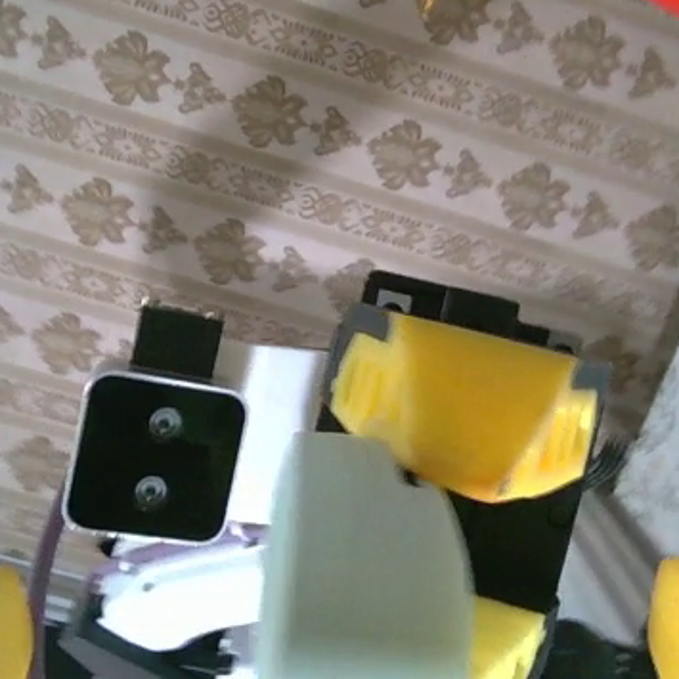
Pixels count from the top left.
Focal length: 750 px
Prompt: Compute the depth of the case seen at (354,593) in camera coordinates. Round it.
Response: 9 centimeters

